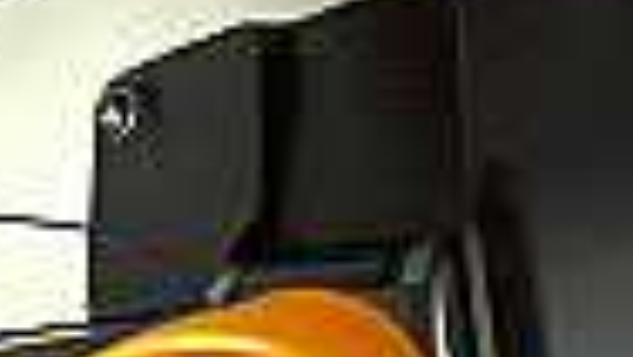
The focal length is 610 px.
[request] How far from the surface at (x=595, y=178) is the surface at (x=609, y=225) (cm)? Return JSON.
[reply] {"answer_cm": 3.2}
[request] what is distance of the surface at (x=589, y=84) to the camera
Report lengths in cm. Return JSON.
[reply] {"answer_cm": 40.3}
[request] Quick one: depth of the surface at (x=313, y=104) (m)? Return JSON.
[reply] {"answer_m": 0.572}
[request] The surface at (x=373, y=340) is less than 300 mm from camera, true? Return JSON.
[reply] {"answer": true}
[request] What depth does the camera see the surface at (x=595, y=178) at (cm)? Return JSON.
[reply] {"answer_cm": 38.7}
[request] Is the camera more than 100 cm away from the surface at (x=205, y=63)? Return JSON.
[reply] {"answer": false}
